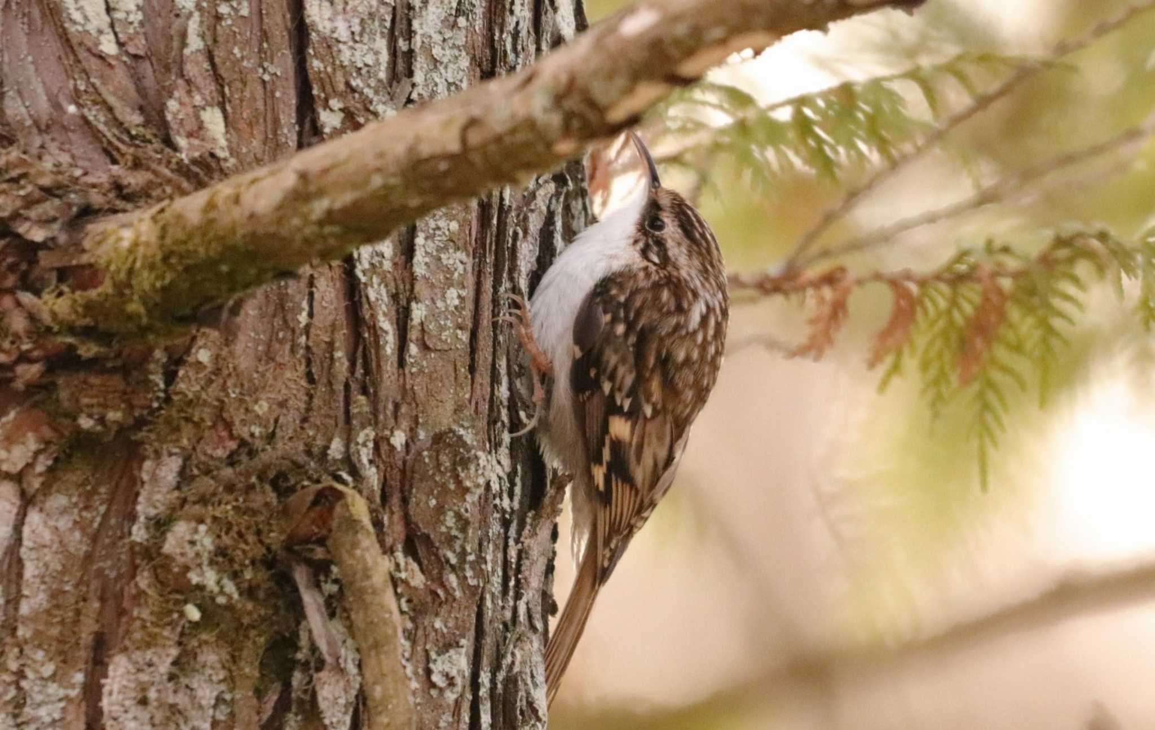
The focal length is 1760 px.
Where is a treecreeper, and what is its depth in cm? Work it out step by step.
Position in the image: (621, 372)
Opposite edges: (552, 700), (644, 146)
Apparent size = √((644 - 552)² + (700 - 146)²) = 562 px
Real size ≈ 11.7 cm
Distance from the camera = focal length × real size / apparent size = 1760 × 11.7 / 562 = 36.6 cm
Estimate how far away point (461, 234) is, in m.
0.282
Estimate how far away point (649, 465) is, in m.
0.371
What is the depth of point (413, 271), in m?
0.274
